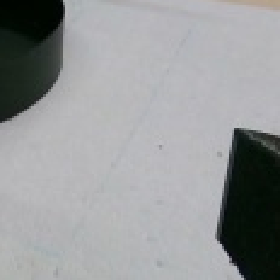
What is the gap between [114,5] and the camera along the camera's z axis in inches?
14.60

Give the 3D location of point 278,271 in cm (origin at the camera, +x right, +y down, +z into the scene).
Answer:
(2.3, 2.3, 9.7)

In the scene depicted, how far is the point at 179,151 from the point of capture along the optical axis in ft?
0.810

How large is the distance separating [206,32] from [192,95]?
0.247 ft

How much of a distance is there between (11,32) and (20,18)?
1.7 centimetres

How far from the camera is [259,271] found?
0.337 ft

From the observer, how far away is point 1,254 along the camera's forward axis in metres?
0.186

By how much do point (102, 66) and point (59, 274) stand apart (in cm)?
15.0

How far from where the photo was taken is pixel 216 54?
32.4cm

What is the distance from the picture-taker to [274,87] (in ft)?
0.975

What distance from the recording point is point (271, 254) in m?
0.099

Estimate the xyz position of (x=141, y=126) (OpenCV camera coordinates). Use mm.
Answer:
(-1, -6, 259)

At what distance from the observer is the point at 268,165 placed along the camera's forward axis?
10.2 centimetres

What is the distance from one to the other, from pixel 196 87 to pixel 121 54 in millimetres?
52

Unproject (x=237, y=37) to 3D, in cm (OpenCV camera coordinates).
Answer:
(5.4, -6.0, 34.3)

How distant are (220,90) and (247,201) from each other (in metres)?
0.189

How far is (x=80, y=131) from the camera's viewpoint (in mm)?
251
